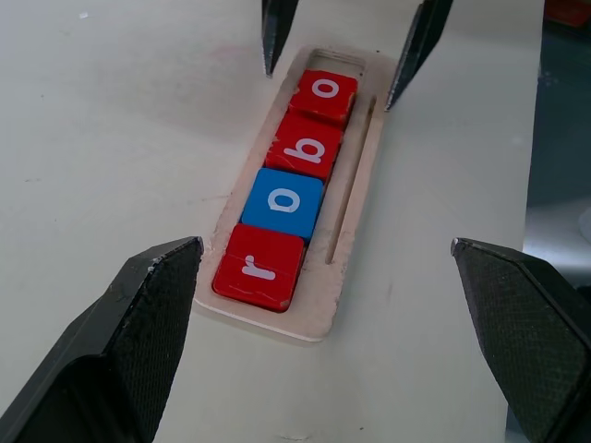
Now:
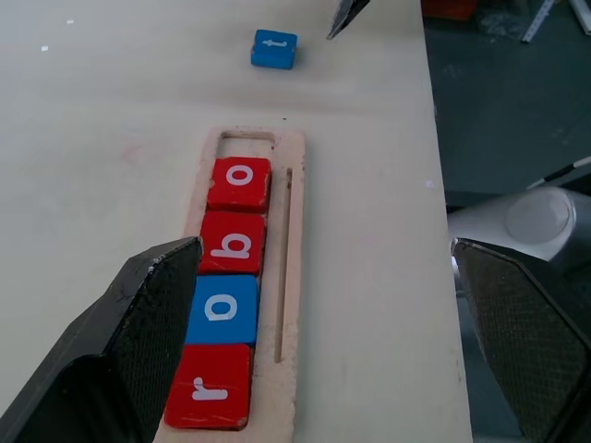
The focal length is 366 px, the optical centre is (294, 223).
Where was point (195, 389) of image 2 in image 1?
[245, 265]
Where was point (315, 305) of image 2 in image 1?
[374, 225]
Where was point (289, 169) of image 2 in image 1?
[374, 96]
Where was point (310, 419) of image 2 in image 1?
[348, 324]
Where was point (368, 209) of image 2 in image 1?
[447, 151]
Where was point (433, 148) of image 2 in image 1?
[528, 109]
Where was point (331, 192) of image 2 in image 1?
[411, 127]
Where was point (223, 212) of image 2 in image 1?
[303, 118]
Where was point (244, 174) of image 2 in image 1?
[330, 89]
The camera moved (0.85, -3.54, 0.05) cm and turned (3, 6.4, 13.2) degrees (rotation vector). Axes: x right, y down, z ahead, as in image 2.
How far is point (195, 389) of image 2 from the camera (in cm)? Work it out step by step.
In image 1: (245, 265)
Lens distortion: small
Corrected for the turn = (245, 265) rotated by (-3, -6.4, -13.2) degrees = (216, 301)
Shift in y = 301 - 389 = -88 px
Pixels from centre = 301 - 223 = 78 px
Depth = (focal length * move down - pixels from centre * move ahead) / shift = (366 * (-3.54) - 78 * 0.05) / (-88) = (-1295.64 - 3.9) / (-88) = -1299.54 / (-88) = 14.8 cm
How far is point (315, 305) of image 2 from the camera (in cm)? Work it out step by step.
In image 1: (374, 225)
Lens distortion: small
Corrected for the turn = (374, 225) rotated by (-3, -6.4, -13.2) degrees = (333, 230)
Shift in y = 230 - 305 = -75 px
Pixels from centre = 230 - 223 = 7 px
Depth = (focal length * move down - pixels from centre * move ahead) / shift = (366 * (-3.54) - 7 * 0.05) / (-75) = (-1295.64 - 0.35) / (-75) = -1295.99 / (-75) = 17.3 cm
